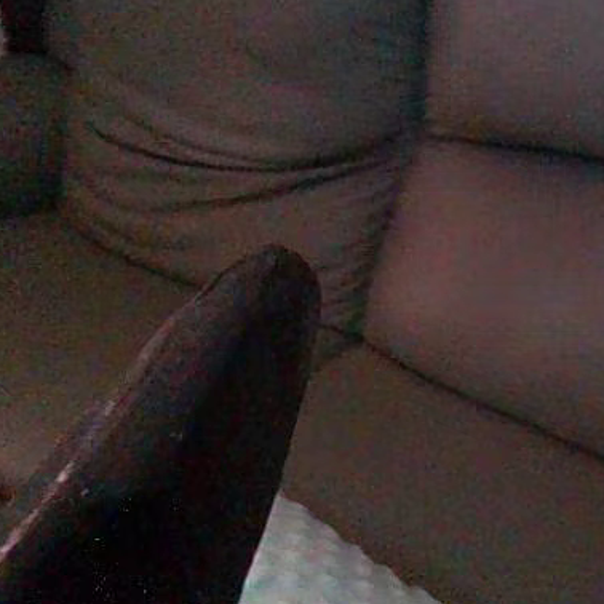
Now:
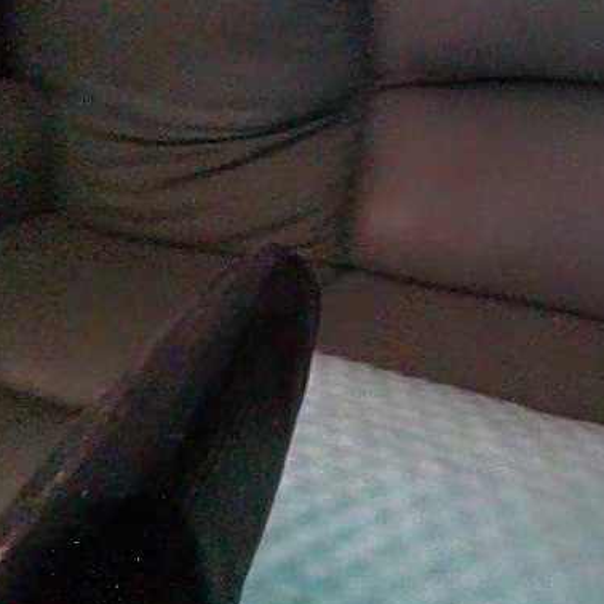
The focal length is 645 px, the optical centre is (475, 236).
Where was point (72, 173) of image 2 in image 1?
[81, 170]
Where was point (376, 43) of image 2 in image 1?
[428, 86]
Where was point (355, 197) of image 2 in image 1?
[377, 257]
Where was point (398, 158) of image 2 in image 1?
[432, 225]
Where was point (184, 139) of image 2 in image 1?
[199, 159]
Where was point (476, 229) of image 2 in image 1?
[510, 331]
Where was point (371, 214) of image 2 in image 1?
[391, 283]
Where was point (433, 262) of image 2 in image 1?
[453, 357]
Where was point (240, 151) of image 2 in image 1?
[257, 182]
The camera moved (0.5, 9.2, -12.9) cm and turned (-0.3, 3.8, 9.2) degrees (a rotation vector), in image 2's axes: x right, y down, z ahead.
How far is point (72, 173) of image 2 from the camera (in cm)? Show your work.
Match in image 1: (81, 170)
Lens distortion: small
Without the rotation = (81, 170) rotated by (0.3, -3.8, -9.2) degrees = (14, 234)
Disparity in y = 234 - 173 = 61 px
Pixels from centre = 234 - 236 = -2 px
Depth = (focal length * move down - pixels from centre * move ahead) / disparity = (645 * 9.2 - (-2) * (-12.9)) / 61 = (5934 - 25.8) / 61 = 5908.2 / 61 = 96.9 cm
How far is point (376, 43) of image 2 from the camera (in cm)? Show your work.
Match in image 1: (428, 86)
Lens distortion: small
Without the rotation = (428, 86) rotated by (0.3, -3.8, -9.2) degrees = (361, 94)
Disparity in y = 94 - 43 = 51 px
Pixels from centre = 94 - 236 = -142 px
Depth = (focal length * move down - pixels from centre * move ahead) / disparity = (645 * 9.2 - (-142) * (-12.9)) / 51 = (5934 - 1831.8) / 51 = 4102.2 / 51 = 80.4 cm
